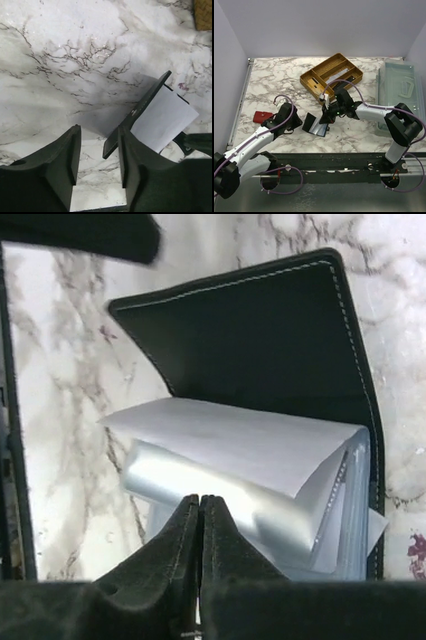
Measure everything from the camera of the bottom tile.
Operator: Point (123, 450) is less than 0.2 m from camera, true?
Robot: no
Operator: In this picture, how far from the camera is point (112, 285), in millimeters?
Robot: 266 mm
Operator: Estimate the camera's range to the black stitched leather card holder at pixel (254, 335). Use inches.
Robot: 6.6 in
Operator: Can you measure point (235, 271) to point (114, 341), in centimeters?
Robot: 12.5 cm
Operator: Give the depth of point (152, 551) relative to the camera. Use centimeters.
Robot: 9.6 cm
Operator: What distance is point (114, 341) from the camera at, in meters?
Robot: 0.259 m
